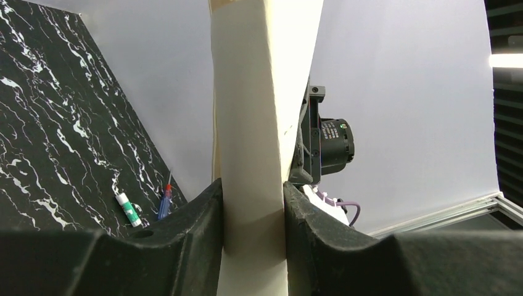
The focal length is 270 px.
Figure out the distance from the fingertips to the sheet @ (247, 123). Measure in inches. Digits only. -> 2.0
